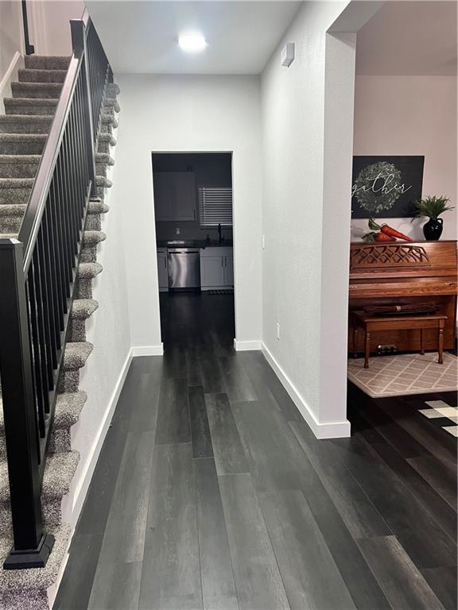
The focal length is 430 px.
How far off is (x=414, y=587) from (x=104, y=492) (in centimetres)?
144

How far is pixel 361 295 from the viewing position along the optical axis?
3926 mm

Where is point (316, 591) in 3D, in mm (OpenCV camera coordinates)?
(314, 1033, 1562)

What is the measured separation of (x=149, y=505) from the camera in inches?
81.9

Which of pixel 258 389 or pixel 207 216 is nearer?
pixel 258 389

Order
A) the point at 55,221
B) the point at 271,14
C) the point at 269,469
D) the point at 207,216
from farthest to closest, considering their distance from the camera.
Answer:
the point at 207,216
the point at 271,14
the point at 269,469
the point at 55,221

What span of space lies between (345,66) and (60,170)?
1.62 meters

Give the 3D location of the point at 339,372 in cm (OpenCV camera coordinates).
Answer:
(69, 42, 268)

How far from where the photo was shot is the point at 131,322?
14.8 ft

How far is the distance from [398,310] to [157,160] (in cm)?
597

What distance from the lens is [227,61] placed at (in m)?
3.72

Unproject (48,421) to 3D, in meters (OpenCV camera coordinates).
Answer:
(-0.72, 0.47, 1.74)

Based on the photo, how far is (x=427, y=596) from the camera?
1.52m

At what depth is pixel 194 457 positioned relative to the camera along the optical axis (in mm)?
2498

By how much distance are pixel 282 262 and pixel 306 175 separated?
0.89m

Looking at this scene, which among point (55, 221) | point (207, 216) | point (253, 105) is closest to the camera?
point (55, 221)

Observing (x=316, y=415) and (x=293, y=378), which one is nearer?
(x=316, y=415)

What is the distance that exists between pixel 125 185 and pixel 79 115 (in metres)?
1.64

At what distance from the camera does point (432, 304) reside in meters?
4.22

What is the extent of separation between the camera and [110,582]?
1619 mm

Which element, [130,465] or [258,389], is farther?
[258,389]

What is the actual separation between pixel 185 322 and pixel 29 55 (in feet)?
11.6

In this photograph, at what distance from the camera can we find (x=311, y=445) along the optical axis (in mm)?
2611
